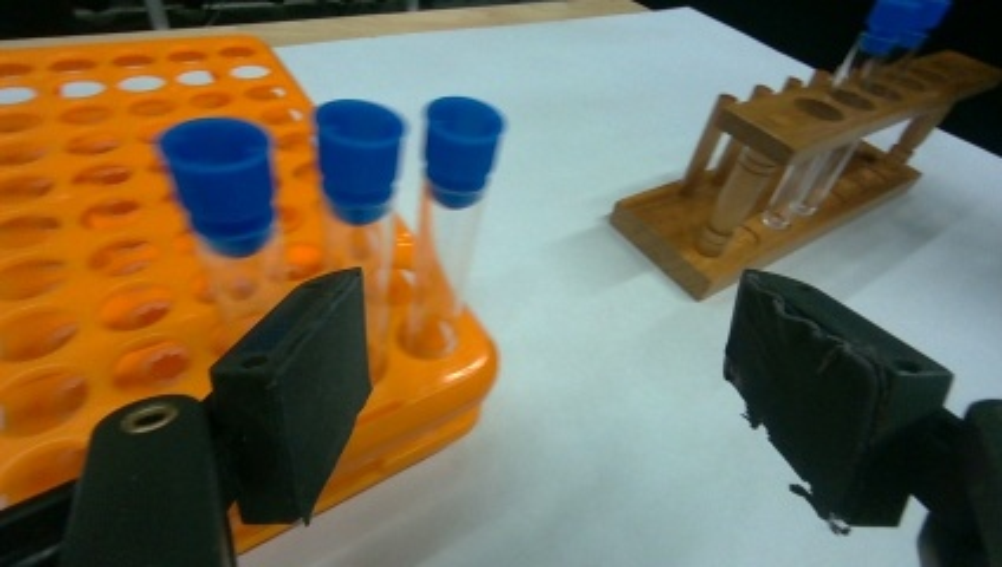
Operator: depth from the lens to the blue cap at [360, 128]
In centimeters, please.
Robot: 9.3
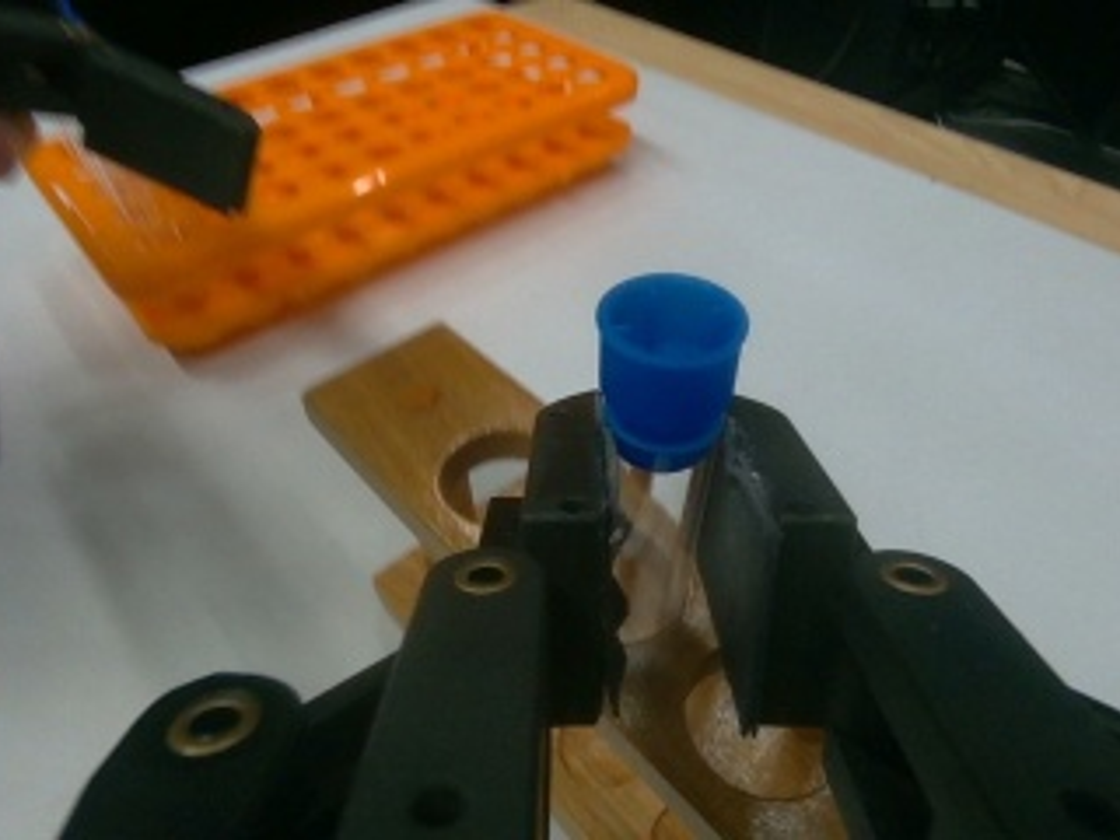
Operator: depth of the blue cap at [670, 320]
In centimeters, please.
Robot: 7.1
